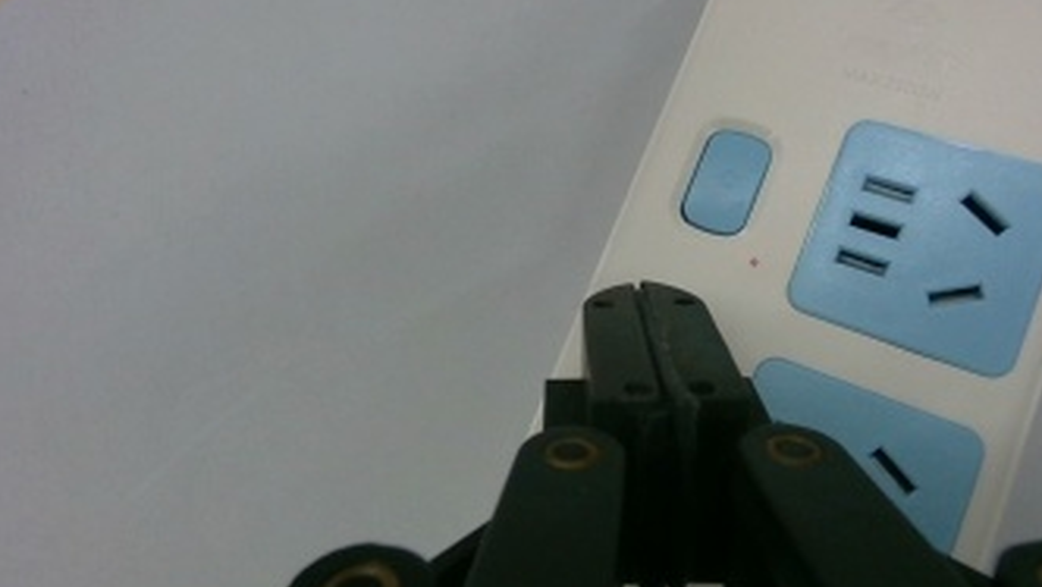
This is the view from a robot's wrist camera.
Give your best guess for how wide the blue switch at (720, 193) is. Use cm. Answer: About 1.1 cm.
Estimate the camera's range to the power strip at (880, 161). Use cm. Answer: 11.0 cm, roughly.
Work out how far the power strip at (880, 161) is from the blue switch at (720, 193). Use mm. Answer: Approximately 26 mm.
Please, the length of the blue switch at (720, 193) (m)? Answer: Around 0.019 m, longest side.
